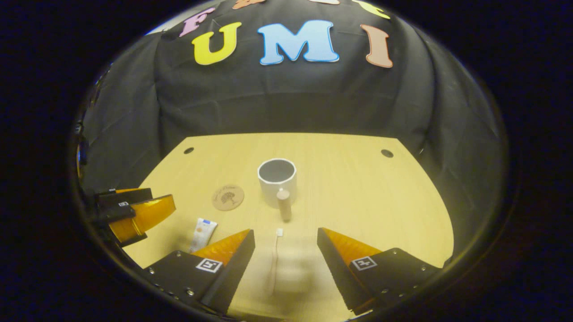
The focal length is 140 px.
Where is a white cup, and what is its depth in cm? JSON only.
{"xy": [277, 169], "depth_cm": 33.4}
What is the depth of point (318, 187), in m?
0.377
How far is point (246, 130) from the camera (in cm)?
72.6
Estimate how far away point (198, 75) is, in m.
0.518
